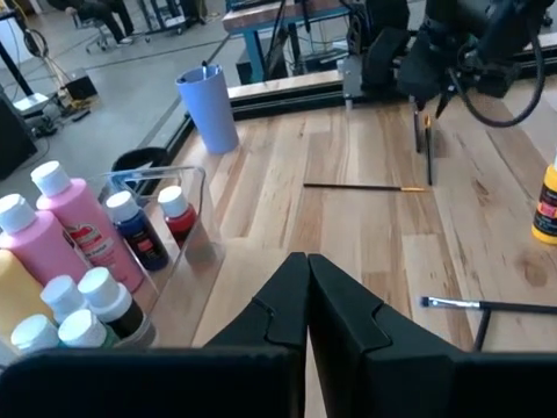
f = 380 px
what depth is the spot at pixel (x=287, y=319) at
Report lengths in millimetres. 67
What depth does the camera see the spot at pixel (x=238, y=93) at in millimetres? 848
Which is further into the scene, the spot at pixel (x=192, y=249) or the spot at pixel (x=266, y=233)? spot at pixel (x=266, y=233)
The spot at pixel (x=241, y=21) is how far from the camera in millimetres? 1624
Does the spot at pixel (x=255, y=213) sit beyond the 1000 millimetres mark from the camera? (yes/no) no
Distance of the spot at pixel (x=313, y=218) from the lens in millimetres? 463
Could you work out the distance between the spot at pixel (x=287, y=319) and the spot at pixel (x=192, y=249) in millimetres? 314
